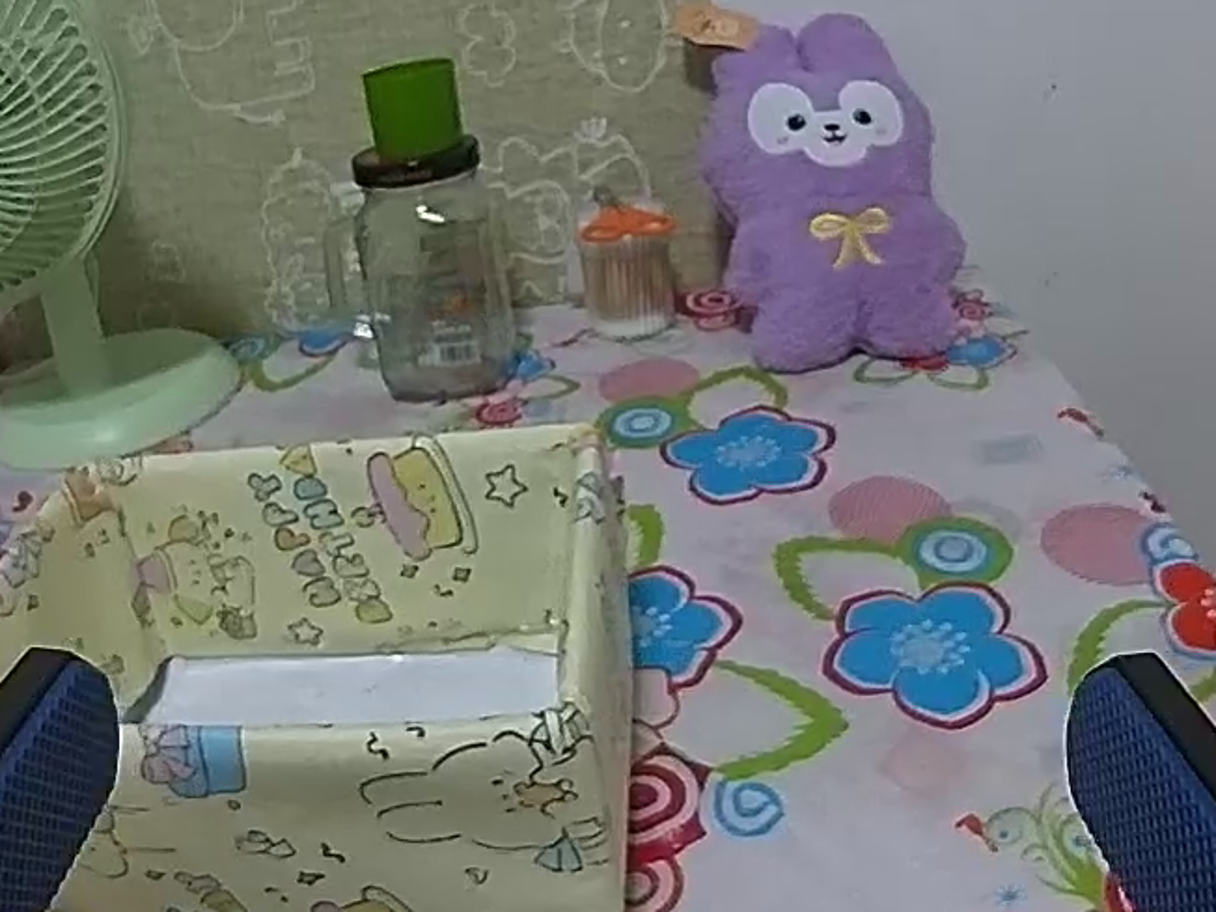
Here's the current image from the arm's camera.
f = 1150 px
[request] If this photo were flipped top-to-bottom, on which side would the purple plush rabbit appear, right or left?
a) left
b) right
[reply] b
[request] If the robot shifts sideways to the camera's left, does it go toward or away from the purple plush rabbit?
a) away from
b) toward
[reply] a
